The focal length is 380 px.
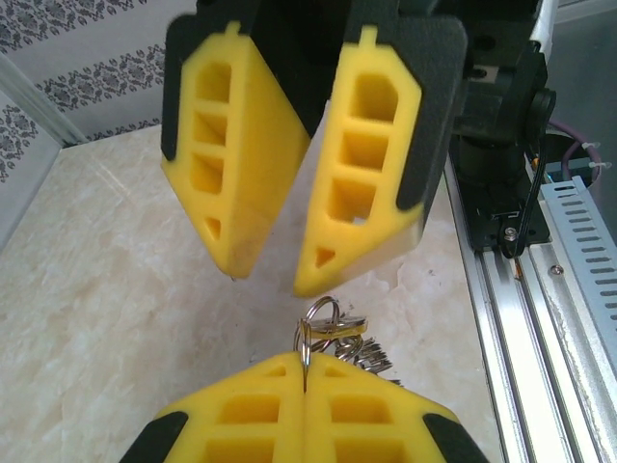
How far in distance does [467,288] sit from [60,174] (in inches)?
28.82

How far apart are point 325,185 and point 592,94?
0.511 m

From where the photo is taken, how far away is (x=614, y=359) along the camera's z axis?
11.54 inches

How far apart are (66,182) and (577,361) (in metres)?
0.789

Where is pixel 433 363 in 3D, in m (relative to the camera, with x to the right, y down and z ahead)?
(0.116, 0.113, 0.332)

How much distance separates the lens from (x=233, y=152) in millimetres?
97

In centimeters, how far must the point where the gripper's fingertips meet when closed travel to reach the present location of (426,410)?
3.5

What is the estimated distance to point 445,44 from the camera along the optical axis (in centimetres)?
7.6

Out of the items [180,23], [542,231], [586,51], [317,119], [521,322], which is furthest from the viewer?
[586,51]

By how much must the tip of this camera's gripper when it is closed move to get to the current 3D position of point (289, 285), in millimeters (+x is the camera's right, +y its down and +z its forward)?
(-14, 21, 328)

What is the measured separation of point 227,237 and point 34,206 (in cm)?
74.3

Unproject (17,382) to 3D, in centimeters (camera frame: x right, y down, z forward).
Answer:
(-35.0, 18.2, 46.2)

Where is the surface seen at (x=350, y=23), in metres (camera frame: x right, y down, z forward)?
(0.011, -0.046, 0.082)

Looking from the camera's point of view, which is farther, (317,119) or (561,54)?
(561,54)

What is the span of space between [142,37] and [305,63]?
65.4cm

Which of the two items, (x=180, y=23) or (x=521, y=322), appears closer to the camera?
(x=180, y=23)

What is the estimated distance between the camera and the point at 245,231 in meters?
0.108

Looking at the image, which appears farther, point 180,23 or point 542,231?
point 542,231

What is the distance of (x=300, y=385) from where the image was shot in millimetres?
75

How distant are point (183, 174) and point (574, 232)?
38.7 cm

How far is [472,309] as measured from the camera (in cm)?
35.0

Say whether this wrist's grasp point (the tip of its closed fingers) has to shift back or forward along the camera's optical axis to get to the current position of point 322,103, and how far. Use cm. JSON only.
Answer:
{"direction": "forward", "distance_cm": 5.3}

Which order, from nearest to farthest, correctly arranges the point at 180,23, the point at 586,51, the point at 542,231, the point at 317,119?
the point at 180,23
the point at 317,119
the point at 542,231
the point at 586,51

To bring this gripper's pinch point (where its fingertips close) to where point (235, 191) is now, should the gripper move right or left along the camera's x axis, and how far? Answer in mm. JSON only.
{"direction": "left", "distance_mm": 18}

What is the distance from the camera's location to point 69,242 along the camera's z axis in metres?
0.589

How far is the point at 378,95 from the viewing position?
3.38 inches

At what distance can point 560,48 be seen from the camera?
498mm
